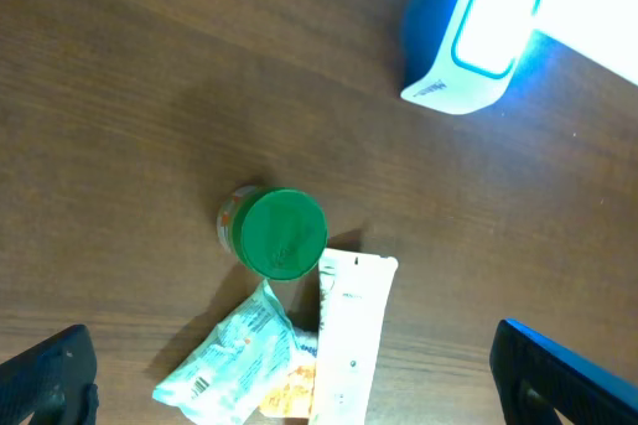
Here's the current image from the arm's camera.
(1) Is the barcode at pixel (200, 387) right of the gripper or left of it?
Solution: left
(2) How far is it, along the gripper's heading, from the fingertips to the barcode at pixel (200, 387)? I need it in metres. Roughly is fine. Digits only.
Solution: 0.16
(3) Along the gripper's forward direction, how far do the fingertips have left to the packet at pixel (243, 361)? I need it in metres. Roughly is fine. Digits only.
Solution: 0.17
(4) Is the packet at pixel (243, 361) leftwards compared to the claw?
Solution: Yes
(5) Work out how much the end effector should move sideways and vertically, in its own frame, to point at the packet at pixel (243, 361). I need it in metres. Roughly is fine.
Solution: left 0.04, then down 0.19
